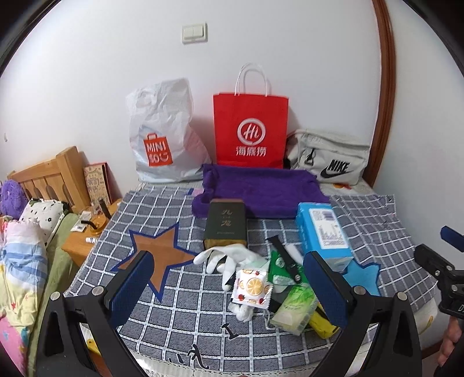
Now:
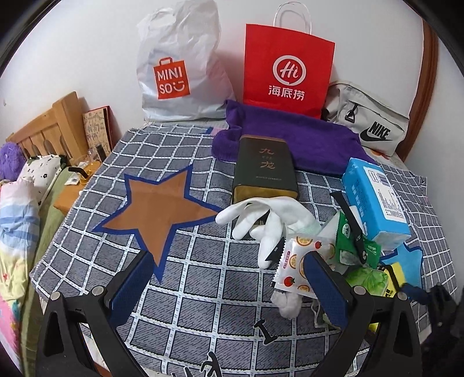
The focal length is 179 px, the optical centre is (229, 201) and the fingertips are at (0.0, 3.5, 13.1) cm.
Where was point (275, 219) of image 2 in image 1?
[230, 259]
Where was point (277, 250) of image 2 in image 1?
[232, 278]
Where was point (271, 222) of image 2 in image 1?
[228, 261]
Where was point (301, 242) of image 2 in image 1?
[246, 272]
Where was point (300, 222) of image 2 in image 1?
[247, 259]
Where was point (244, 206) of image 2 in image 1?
[209, 252]
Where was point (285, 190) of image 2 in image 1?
[237, 239]
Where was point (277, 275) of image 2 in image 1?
[233, 293]
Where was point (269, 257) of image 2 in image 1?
[227, 282]
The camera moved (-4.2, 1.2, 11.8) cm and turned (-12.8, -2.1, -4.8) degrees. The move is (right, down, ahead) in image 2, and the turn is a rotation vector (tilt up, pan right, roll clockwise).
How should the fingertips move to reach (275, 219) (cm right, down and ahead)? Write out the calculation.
In image 1: (230, 259)
Lens distortion: small
Without the rotation = (230, 259) rotated by (12.8, 2.1, 4.8) degrees = (233, 217)
Disparity in x = 233 - 275 = -42 px
Pixels from centre = 233 - 229 = 4 px
Depth = (focal length * move right - pixels from centre * move ahead) / disparity = (179 * (-4.2) - 4 * 11.8) / (-42) = (-751.8 - 47.2) / (-42) = -799 / (-42) = 19.0 cm
Right of the camera = (x - centre x) * depth / focal length = (275 - 229) * 19.0 / 179 = 4.9 cm
Down from the camera = (y - centre y) * depth / focal length = (219 - 201) * 19.0 / 179 = 1.9 cm
From the fingertips = (right, down, depth) - fingertips = (4.9, 1.9, 19.0) - (0.0, 3.5, 13.1) = (4.9, -1.6, 5.9) cm
If I closed now, would that point be between the fingertips? no
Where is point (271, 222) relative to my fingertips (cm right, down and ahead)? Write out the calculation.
In image 1: (228, 261)
Lens distortion: small
Without the rotation = (228, 261) rotated by (12.8, 2.1, 4.8) degrees = (231, 219)
Disparity in x = 231 - 271 = -40 px
Pixels from centre = 231 - 229 = 2 px
Depth = (focal length * move right - pixels from centre * move ahead) / disparity = (179 * (-4.2) - 2 * 11.8) / (-40) = (-751.8 - 23.6) / (-40) = -775.4 / (-40) = 19.4 cm
Right of the camera = (x - centre x) * depth / focal length = (271 - 229) * 19.4 / 179 = 4.6 cm
Down from the camera = (y - centre y) * depth / focal length = (222 - 201) * 19.4 / 179 = 2.3 cm
From the fingertips = (right, down, depth) - fingertips = (4.6, 2.3, 19.4) - (0.0, 3.5, 13.1) = (4.6, -1.2, 6.3) cm
If I closed now, would that point be between the fingertips? no
